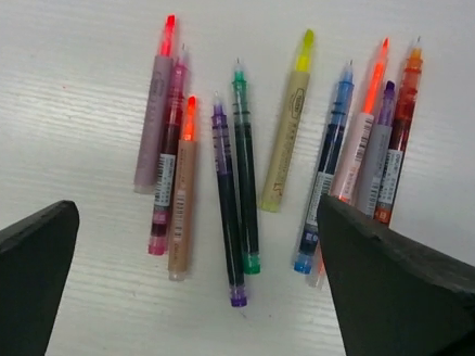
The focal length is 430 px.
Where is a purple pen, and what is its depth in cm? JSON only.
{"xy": [148, 157], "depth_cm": 24.8}
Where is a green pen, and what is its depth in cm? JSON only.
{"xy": [242, 114], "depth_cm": 24.5}
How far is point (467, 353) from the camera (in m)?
0.063
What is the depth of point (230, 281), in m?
0.242
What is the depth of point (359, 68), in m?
0.243
